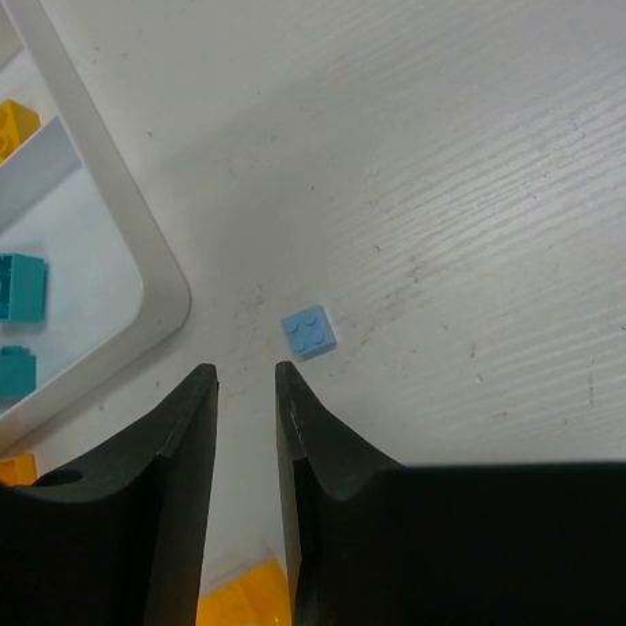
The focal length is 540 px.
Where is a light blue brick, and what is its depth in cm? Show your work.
Location: (312, 328)
Edge pixels: (299, 310), (318, 354)
Span in pixels = sqrt((318 - 299)^2 + (354 - 310)^2) = 48 px
Physical span ≈ 1.8 cm
Distance from the camera = focal length * physical span / span in pixels = 540 * 1.8 / 48 = 20.2 cm
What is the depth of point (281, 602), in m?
0.205
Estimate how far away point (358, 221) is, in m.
0.211
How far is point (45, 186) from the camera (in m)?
0.265
